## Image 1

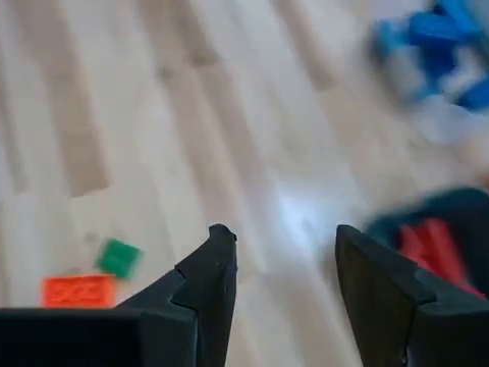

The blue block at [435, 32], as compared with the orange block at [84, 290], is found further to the right in the image.
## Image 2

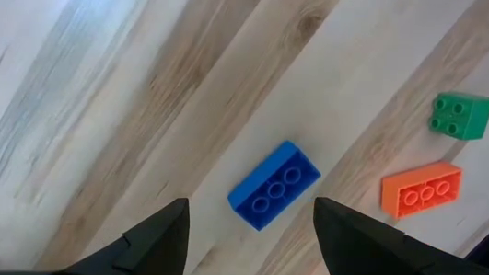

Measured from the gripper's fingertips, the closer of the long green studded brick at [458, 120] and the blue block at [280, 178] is the blue block.
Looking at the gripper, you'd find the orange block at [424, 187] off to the right in this shot.
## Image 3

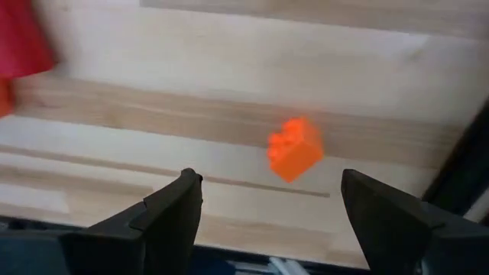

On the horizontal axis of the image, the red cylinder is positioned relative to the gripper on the left.
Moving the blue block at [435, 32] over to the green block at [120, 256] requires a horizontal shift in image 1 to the left.
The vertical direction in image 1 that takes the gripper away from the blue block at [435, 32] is down.
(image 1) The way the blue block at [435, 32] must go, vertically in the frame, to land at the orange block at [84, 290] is down.
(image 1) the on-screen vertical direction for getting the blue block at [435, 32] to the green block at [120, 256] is down
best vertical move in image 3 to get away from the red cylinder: down
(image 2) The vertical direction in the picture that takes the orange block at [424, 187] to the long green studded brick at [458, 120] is up.
